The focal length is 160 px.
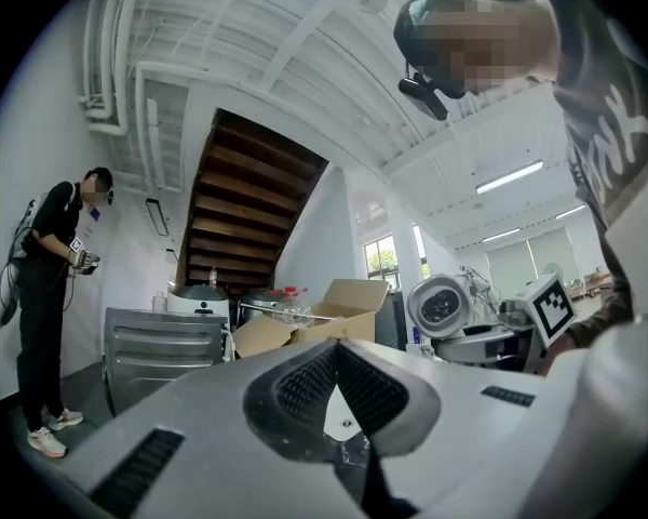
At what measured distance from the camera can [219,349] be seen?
57.8 centimetres

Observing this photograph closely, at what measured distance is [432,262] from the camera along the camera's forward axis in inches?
226.69

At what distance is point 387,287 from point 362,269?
0.375 m

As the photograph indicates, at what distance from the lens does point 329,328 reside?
0.767 meters

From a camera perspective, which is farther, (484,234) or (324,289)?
(484,234)

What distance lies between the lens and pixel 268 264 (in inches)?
99.01

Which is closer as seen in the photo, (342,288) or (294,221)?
(342,288)

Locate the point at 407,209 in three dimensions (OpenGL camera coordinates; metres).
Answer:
(1.243, 0.757, -2.202)

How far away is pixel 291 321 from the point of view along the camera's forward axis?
0.846 metres

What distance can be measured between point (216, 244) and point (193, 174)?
0.908 meters

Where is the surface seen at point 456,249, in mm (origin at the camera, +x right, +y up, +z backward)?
(5012, 403, -5107)

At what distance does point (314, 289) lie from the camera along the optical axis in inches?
70.90

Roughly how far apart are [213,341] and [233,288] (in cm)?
197.0

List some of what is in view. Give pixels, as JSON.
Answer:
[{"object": "standing person", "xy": [51, 300]}]

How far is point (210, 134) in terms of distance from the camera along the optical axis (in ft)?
3.605

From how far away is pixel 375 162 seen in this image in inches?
71.23

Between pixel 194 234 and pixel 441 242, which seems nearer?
pixel 194 234

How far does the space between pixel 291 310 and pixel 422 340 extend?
1175 mm
